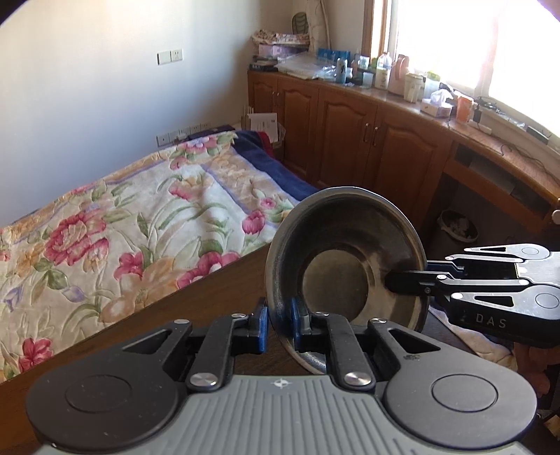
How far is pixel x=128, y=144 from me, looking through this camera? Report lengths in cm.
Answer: 142.3 centimetres
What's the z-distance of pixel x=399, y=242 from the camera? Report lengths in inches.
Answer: 7.3 inches
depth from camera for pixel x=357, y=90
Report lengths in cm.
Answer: 108.2 centimetres
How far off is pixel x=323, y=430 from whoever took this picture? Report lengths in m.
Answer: 0.043 metres
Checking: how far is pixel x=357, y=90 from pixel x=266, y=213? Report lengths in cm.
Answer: 85.6 centimetres
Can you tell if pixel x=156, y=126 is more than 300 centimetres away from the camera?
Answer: No
